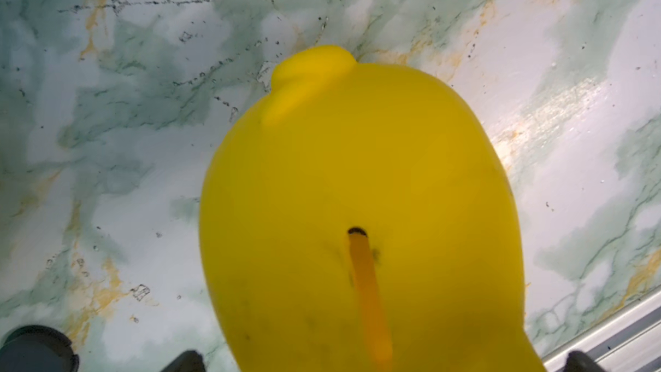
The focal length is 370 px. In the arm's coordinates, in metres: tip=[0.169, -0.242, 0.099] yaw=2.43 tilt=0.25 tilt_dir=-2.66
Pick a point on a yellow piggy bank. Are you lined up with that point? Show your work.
Yellow piggy bank: at (360, 240)
Where the gripper would land: (358, 227)
Offset right in the picture ≈ -0.003 m
Offset up in the picture ≈ 0.034 m, ignoring height (the point only appears below the landing spot because of the viewpoint)
Picture right, in the arm's axes = (cos(yaw), sin(yaw)) = (cos(2.43), sin(2.43)) = (-0.757, 0.653)
Picture up, in the arm's axes = (-sin(yaw), cos(yaw)) = (-0.653, -0.757)
Move = offset right × picture right + offset up × picture up = -0.003 × (-0.757, 0.653) + 0.034 × (-0.653, -0.757) = (-0.020, -0.028) m
Target = tip + move = (0.169, -0.242) + (-0.020, -0.028) = (0.149, -0.270) m
Length of the move = √((-0.020)² + (-0.028)²) = 0.034 m
Lined up (within 0.02 m)? 0.034 ≥ 0.02, so no
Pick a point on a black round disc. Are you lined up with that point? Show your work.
Black round disc: at (36, 361)
Where the gripper would land: (358, 227)
Offset right in the picture ≈ -0.161 m
Offset up in the picture ≈ -0.060 m
Picture right, in the arm's axes = (cos(yaw), sin(yaw)) = (cos(2.43), sin(2.43)) = (-0.757, 0.653)
Picture up, in the arm's axes = (-sin(yaw), cos(yaw)) = (-0.653, -0.757)
Move = offset right × picture right + offset up × picture up = -0.161 × (-0.757, 0.653) + (-0.060) × (-0.653, -0.757) = (0.161, -0.060) m
Target = tip + move = (0.169, -0.242) + (0.161, -0.060) = (0.330, -0.302) m
Length of the move = √(0.161² + (-0.060)²) = 0.172 m
Lined up (within 0.02 m)? 0.172 ≥ 0.02, so no
